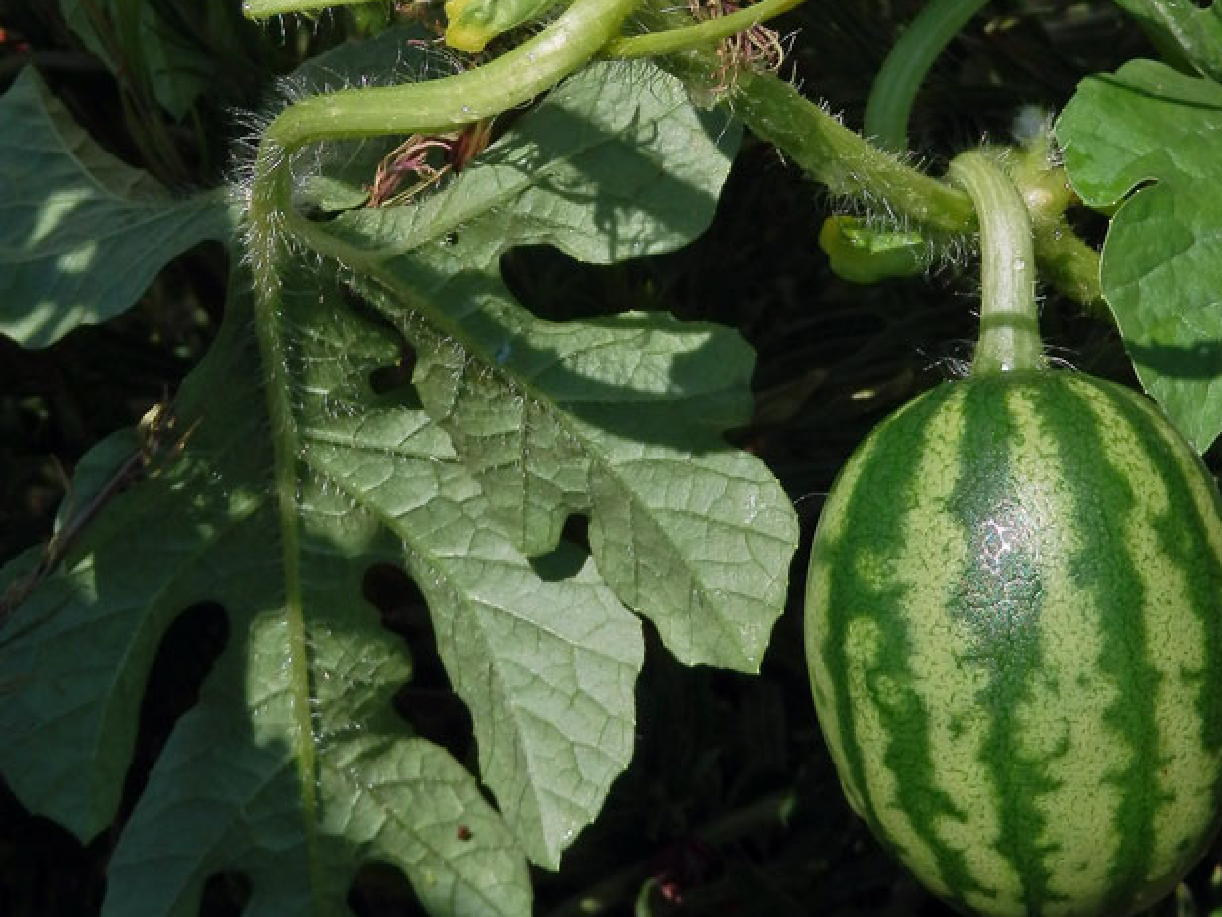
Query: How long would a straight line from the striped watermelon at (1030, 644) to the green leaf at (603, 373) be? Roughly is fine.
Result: Approximately 7 cm.
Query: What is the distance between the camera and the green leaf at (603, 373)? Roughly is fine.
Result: Roughly 40 cm from the viewpoint.
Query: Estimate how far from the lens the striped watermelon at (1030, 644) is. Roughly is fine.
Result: 36 cm or so.
